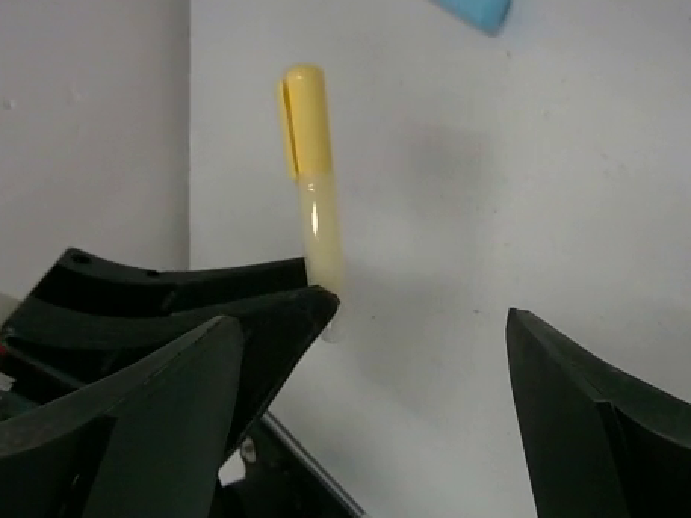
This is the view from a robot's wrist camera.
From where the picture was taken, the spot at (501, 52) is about 309 millimeters away.
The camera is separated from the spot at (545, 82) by 289 millimeters.
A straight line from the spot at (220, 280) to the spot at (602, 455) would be 212 millimeters long.
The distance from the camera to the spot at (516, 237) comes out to 318 millimeters.
